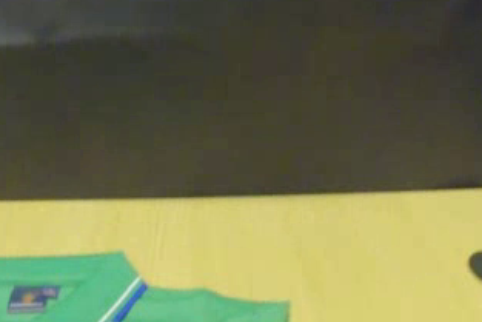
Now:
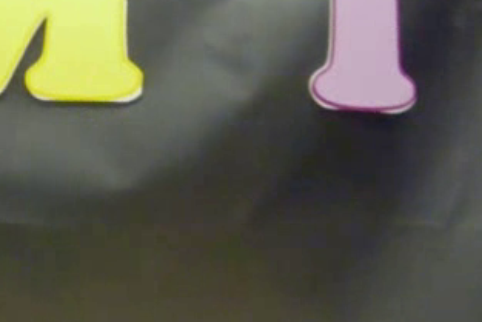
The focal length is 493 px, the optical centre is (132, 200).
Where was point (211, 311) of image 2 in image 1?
[396, 160]
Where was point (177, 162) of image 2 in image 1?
out of view
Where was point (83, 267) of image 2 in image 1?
[216, 101]
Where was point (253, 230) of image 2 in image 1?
[457, 42]
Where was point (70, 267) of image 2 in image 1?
[194, 102]
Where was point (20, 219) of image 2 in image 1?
[110, 36]
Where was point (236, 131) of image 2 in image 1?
out of view
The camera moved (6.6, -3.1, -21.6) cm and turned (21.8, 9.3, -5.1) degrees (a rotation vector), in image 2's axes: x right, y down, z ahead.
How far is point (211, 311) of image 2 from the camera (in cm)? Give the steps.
In image 1: (396, 160)
Lens distortion: too large to triangulate
Depth ≈ 65.0 cm
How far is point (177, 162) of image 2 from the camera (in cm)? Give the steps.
In image 1: out of view, so can't triangulate
Depth ≈ 59.3 cm
